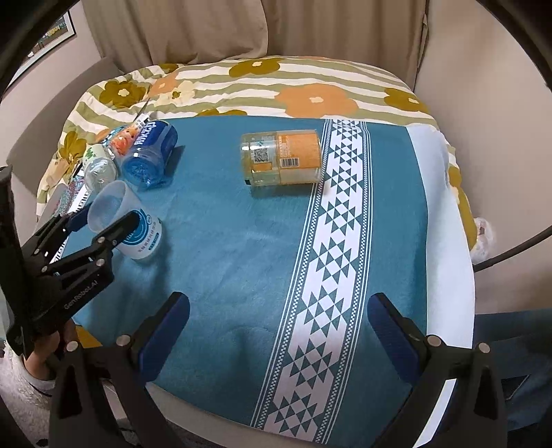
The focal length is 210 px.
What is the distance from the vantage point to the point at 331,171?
24.2cm

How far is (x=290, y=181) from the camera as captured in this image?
211mm

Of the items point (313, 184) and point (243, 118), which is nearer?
point (313, 184)

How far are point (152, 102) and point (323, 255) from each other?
113.4cm

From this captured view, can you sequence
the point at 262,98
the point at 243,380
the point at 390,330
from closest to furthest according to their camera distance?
the point at 390,330, the point at 243,380, the point at 262,98

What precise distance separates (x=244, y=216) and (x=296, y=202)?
5.8cm

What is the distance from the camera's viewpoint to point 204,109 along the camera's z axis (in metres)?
0.678

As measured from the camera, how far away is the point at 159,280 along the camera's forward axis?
197mm

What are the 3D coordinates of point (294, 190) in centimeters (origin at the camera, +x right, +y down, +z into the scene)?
(2.0, -5.0, 23.4)

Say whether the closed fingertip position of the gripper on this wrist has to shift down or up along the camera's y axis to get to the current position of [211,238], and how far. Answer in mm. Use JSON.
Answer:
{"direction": "up", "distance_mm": 32}

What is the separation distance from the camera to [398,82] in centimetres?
73.1

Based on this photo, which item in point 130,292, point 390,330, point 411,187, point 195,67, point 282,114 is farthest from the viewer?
point 195,67

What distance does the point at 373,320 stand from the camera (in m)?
0.098

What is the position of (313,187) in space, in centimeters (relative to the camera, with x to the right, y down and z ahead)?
(4.2, -5.3, 23.3)

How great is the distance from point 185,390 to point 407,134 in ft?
1.474

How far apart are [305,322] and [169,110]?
957 millimetres

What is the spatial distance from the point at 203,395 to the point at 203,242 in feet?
0.512

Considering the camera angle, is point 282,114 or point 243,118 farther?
point 282,114

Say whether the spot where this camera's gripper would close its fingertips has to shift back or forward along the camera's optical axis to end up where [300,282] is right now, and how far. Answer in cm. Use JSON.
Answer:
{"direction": "forward", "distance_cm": 5.8}

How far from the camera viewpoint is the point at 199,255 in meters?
0.207

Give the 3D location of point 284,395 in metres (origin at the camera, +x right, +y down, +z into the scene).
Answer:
(0.007, 0.137, 0.142)

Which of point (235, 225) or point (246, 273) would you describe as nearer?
point (246, 273)

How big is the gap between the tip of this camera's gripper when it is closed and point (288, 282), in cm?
6.0

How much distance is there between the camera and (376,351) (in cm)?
15.1

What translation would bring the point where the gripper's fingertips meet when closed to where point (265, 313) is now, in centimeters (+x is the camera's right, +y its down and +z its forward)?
(-1.1, 3.3, 4.8)

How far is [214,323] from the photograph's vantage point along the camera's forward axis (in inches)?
6.91

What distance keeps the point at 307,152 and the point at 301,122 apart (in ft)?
0.469
